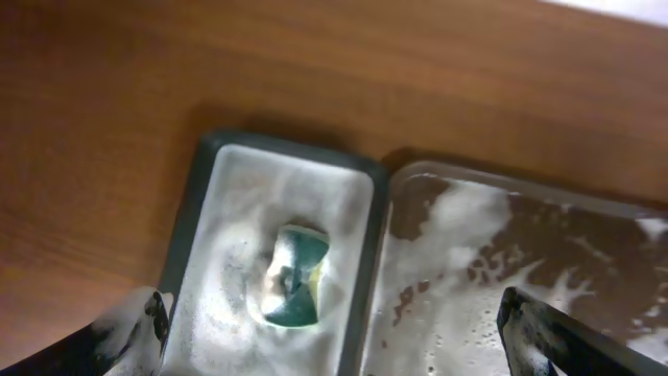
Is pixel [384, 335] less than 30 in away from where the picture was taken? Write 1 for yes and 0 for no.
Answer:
1
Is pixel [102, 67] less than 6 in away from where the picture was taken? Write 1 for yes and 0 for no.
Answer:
0
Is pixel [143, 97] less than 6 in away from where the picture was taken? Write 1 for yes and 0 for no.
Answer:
0
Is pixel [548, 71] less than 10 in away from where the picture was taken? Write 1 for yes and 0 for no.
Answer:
0
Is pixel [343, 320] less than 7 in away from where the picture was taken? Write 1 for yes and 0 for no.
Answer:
0
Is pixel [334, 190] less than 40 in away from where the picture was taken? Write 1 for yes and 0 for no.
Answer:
1
